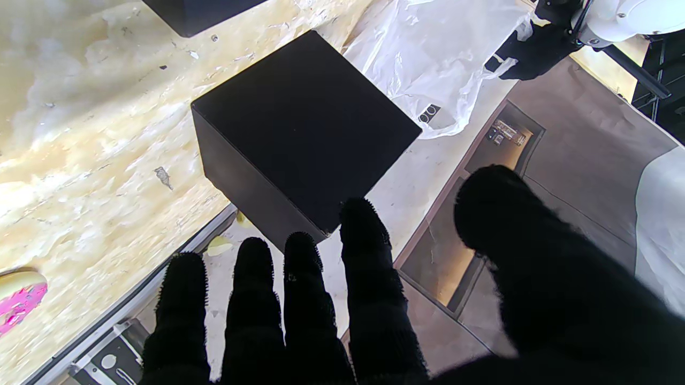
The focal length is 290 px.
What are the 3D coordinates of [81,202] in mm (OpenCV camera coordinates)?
(-179, 8, 209)

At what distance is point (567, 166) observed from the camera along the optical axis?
810 millimetres

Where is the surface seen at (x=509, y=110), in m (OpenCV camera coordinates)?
(0.535, -0.240, 0.867)

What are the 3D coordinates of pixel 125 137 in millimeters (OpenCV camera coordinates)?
(-138, -36, 196)

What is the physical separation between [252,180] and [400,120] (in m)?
0.142

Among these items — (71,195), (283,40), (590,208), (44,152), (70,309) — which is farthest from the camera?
(590,208)

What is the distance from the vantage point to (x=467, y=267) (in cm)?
60.8

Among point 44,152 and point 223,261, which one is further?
point 223,261

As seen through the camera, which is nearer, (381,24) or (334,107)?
(334,107)

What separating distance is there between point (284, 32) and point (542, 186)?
31.21 inches

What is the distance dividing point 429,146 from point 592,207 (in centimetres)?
46.5

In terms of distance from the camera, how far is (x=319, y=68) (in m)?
0.260

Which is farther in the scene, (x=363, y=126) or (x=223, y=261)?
(x=223, y=261)

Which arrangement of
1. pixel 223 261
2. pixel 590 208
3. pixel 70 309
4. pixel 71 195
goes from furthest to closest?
pixel 590 208 > pixel 223 261 > pixel 70 309 > pixel 71 195

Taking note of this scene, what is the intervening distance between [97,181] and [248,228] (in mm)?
379

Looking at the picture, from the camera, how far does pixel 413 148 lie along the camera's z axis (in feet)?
2.391

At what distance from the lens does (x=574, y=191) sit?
0.773m

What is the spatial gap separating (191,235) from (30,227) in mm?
328

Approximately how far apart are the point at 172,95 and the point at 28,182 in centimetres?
9.4

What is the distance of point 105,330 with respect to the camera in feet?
1.557

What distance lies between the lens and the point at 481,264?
0.618 m

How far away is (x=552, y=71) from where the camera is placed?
96.4 centimetres

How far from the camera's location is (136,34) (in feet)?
0.480
